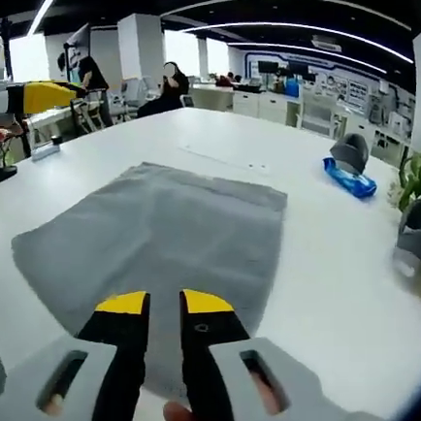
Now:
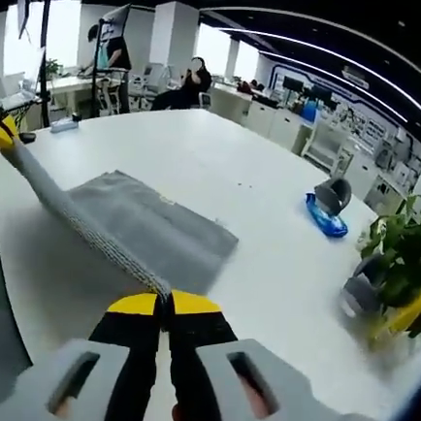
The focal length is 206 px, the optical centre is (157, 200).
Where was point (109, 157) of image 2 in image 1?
[98, 170]
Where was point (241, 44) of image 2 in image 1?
[208, 41]
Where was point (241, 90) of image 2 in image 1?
[220, 85]
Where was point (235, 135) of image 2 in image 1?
[228, 122]
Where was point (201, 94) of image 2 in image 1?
[182, 97]
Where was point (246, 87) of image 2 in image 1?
[225, 81]
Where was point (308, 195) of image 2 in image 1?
[326, 160]
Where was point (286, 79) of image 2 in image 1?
[260, 63]
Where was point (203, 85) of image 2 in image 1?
[182, 88]
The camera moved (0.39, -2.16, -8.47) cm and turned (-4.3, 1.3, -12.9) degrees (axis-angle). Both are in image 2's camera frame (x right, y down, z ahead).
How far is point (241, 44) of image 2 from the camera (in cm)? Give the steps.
Same point in image 1: (208, 41)
Lens distortion: too large to triangulate
Depth by eye ≈ 492.0 cm
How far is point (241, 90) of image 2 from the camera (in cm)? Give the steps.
Same point in image 1: (220, 85)
Lens distortion: too large to triangulate
Depth by eye ≈ 324.6 cm
